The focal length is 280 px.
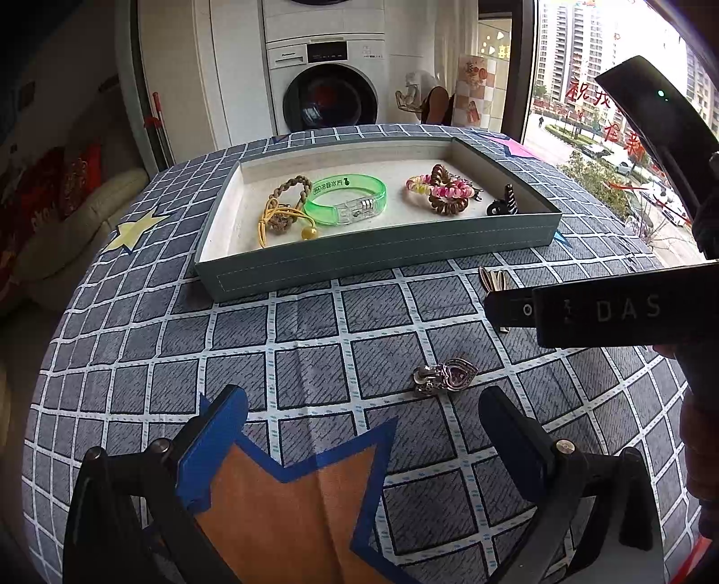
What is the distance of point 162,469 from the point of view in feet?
0.173

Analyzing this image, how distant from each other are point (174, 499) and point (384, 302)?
0.148m

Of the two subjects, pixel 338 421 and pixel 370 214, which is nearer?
pixel 338 421

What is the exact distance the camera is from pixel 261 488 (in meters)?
0.101

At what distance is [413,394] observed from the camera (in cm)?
13.3

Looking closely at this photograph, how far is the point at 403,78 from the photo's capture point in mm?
1089

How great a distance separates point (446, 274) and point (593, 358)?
0.401 feet

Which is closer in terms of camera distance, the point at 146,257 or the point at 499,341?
the point at 499,341

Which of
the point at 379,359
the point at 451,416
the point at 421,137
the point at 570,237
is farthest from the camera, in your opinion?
the point at 421,137

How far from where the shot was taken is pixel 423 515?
93 millimetres

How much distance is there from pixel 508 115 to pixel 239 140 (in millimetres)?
1365

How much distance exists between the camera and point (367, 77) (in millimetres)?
1050

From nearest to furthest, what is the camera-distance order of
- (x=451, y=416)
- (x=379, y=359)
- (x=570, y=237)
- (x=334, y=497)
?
(x=334, y=497), (x=451, y=416), (x=379, y=359), (x=570, y=237)

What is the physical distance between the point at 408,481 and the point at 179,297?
199mm

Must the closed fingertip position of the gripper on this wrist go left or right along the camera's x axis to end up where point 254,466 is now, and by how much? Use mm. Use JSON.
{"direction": "left", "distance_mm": 51}

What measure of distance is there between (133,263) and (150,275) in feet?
0.178

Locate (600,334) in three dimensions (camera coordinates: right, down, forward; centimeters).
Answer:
(7.4, 0.8, 6.3)

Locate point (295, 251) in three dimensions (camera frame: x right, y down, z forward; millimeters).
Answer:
(-40, -33, 160)

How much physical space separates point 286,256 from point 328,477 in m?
0.123

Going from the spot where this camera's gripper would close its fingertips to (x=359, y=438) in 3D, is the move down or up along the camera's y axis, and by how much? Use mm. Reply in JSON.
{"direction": "down", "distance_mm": 26}

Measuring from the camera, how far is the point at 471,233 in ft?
0.593

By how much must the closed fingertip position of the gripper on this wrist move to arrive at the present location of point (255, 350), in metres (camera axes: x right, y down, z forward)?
(-0.061, -0.010, 0.019)

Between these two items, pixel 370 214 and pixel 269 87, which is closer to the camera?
pixel 370 214

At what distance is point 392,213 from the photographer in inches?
9.18

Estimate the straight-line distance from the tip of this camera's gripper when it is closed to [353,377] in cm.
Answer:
1.0

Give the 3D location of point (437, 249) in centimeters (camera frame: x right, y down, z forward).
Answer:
(5.3, -4.1, 18.6)

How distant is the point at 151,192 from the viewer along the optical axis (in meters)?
0.349
